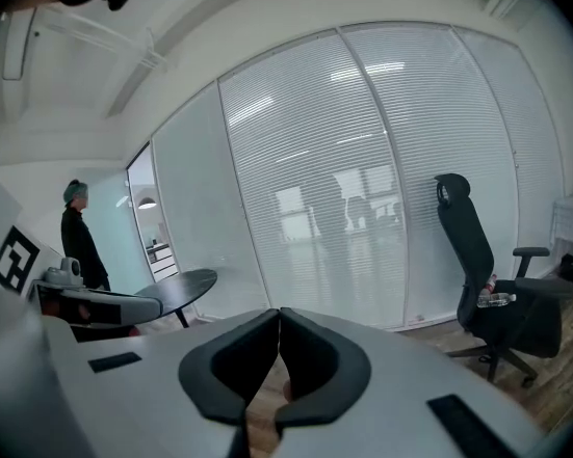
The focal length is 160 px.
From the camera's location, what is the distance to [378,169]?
870 mm

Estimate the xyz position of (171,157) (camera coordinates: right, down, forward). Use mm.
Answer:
(-1203, -757, 1338)

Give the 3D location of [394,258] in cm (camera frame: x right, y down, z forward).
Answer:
(72.3, 19.2, 92.5)

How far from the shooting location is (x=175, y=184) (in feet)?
4.519

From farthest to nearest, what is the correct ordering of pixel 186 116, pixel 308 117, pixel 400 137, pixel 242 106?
pixel 186 116, pixel 242 106, pixel 308 117, pixel 400 137

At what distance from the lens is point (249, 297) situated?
4.400 feet

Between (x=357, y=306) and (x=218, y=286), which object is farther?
(x=218, y=286)

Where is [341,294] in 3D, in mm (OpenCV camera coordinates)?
(410, 485, 1083)

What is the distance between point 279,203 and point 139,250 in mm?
2377

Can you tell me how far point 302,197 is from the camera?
104.9 centimetres

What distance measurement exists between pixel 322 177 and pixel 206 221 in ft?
3.458

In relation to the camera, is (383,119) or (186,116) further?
(186,116)

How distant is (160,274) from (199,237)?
1.687 metres

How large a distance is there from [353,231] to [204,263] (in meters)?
1.370

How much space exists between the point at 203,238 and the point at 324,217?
1109mm

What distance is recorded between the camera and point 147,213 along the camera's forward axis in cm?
209.5

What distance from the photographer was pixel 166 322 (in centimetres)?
162.1

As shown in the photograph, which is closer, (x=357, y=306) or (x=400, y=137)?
(x=400, y=137)

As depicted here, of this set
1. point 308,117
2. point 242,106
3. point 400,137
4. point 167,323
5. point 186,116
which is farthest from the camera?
point 167,323

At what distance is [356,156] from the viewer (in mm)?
896

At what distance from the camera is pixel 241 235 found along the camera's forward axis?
1.233 m

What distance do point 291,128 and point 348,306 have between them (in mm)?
1364

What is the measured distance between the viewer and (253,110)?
101.5 cm
